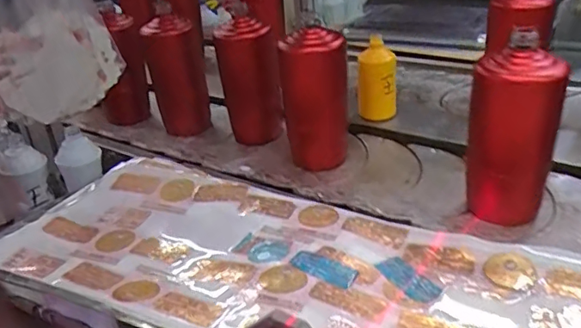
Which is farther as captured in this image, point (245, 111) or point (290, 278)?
point (245, 111)

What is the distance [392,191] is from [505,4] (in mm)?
294

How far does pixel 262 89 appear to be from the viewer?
2.364 ft

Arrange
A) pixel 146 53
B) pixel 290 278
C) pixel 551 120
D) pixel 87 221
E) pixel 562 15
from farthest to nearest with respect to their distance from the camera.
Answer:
pixel 562 15 → pixel 146 53 → pixel 87 221 → pixel 551 120 → pixel 290 278

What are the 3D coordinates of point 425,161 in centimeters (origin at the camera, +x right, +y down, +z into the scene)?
(17.5, -0.3, 68.9)

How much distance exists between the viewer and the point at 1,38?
0.544 metres

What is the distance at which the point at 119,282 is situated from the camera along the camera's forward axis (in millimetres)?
469

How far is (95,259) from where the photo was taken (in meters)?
0.506

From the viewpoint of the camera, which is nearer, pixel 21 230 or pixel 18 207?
pixel 21 230

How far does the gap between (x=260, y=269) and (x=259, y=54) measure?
0.327 m

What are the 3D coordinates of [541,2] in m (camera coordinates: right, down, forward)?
(0.339, -0.218, 0.720)

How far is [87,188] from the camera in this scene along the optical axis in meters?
0.621

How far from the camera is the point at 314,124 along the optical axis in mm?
674

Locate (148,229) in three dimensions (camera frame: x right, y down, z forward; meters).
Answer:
(-0.149, 0.069, 0.552)

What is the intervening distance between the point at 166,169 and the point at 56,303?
0.658 feet

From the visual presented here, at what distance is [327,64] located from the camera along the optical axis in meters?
0.637

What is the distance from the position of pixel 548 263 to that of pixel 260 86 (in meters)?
0.412

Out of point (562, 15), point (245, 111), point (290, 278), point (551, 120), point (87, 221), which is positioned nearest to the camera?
point (290, 278)

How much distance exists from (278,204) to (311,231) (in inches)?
2.41

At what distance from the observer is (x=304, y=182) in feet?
2.178

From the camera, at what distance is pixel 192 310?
0.431 m

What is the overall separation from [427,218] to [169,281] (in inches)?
11.19
